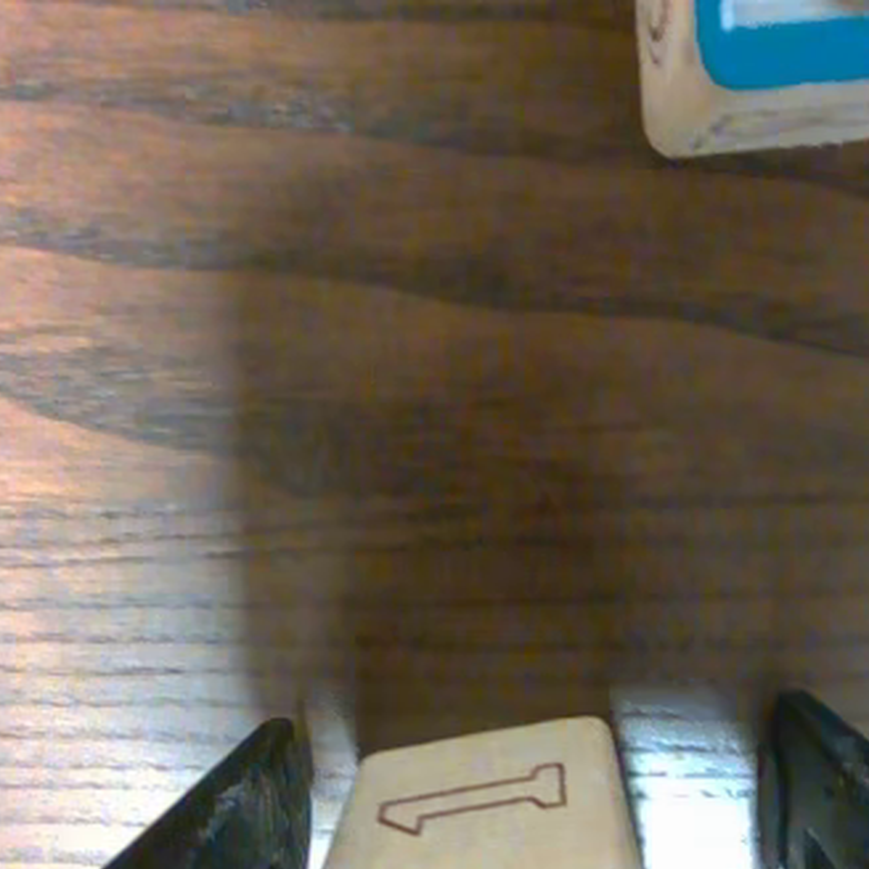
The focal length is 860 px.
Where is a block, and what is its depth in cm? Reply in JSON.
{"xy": [486, 862], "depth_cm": 7.8}
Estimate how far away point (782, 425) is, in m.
0.09
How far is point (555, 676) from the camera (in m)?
0.10
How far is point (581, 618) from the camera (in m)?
0.09
